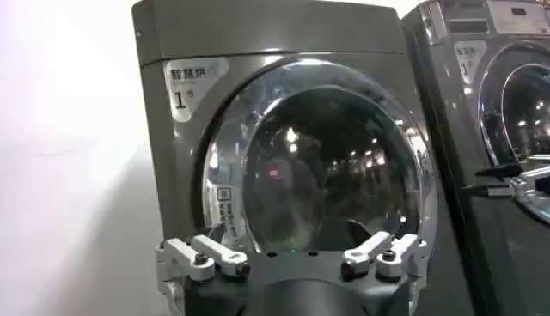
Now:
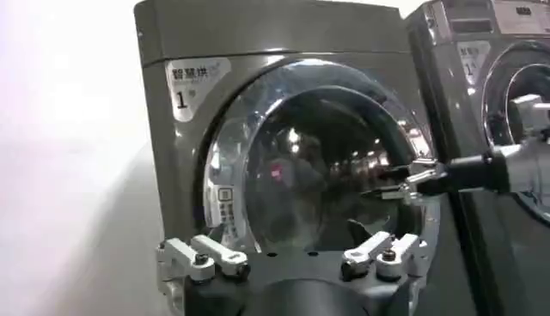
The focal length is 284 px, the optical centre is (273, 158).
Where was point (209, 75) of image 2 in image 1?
[207, 76]
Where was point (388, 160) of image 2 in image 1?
[385, 159]
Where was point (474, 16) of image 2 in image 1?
[470, 16]
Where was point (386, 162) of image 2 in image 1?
[383, 161]
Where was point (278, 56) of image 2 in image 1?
[276, 56]
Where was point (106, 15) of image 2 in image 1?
[104, 15]
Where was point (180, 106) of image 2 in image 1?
[178, 107]
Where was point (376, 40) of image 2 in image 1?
[374, 40]
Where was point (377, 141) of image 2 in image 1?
[375, 140]
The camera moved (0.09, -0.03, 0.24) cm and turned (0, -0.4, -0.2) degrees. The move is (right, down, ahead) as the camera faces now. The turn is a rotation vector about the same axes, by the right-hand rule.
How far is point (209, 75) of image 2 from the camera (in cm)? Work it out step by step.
Match in image 1: (207, 76)
Lens distortion: small
With the camera's turn undone = (207, 76) rotated by (0, 0.4, 0.2) degrees = (209, 76)
Parallax in y = 76 - 75 = 1 px, too small to triangulate
Depth by eye: about 55.1 cm
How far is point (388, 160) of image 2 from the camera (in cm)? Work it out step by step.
Match in image 1: (385, 159)
Lens distortion: small
With the camera's turn undone = (385, 159) rotated by (0, 0.4, 0.2) degrees = (387, 159)
Parallax in x = 387 - 388 = -1 px, too small to triangulate
Depth by eye: about 64.2 cm
